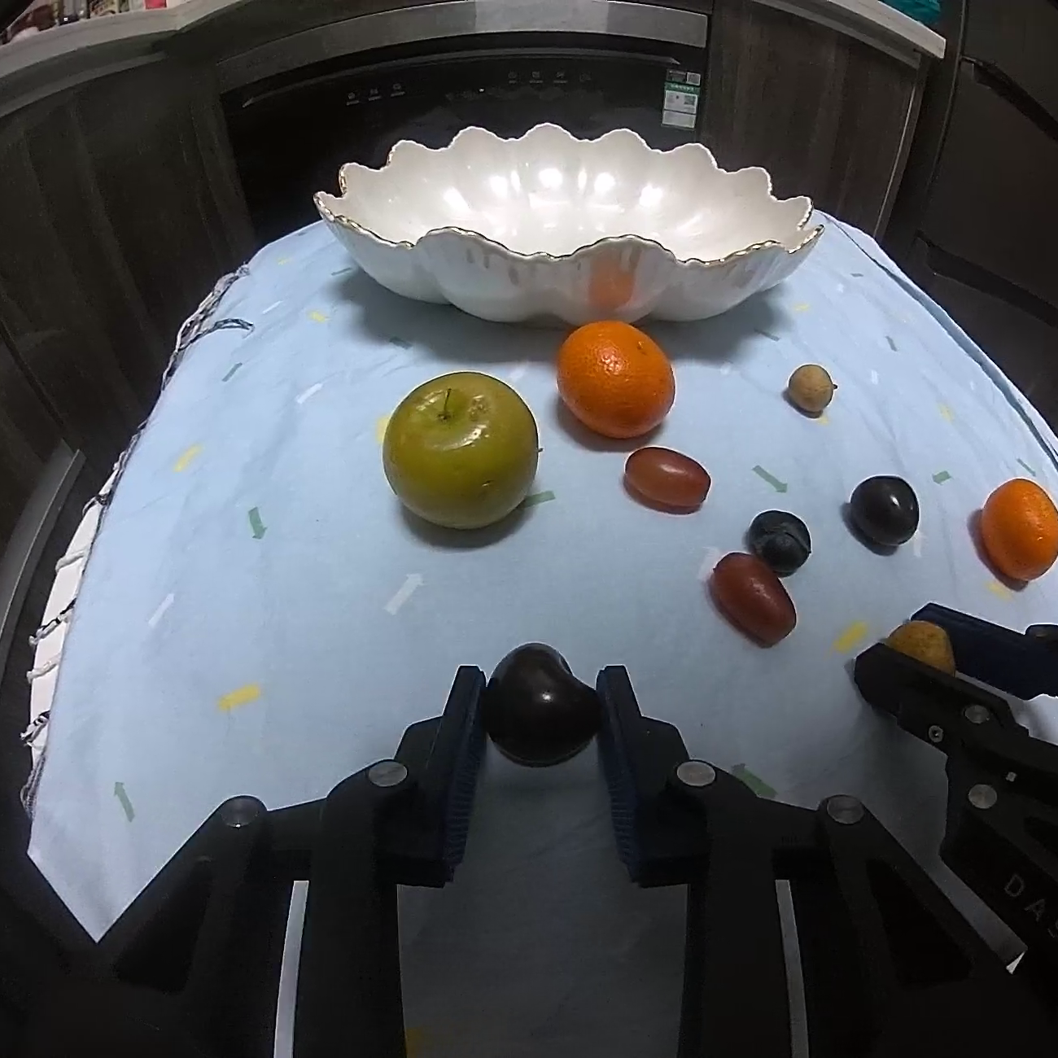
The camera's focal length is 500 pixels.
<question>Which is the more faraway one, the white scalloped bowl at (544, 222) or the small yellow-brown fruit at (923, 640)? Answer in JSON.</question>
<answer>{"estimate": "white scalloped bowl"}</answer>
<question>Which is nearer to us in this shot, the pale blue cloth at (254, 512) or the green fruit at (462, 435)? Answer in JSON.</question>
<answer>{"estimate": "green fruit"}</answer>
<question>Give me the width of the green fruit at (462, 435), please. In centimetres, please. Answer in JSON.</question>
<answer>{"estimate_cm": 4.5}</answer>
